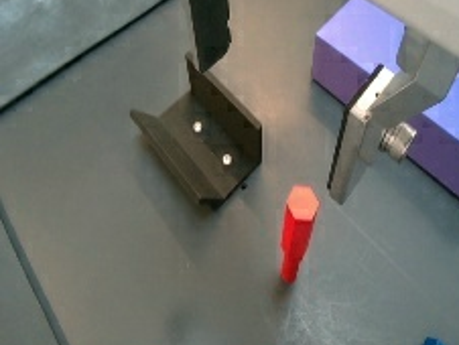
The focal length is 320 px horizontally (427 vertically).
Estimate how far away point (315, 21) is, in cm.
46.9
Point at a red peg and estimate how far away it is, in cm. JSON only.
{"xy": [301, 205], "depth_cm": 22.2}
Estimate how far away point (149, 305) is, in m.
0.293
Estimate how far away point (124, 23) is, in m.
0.455
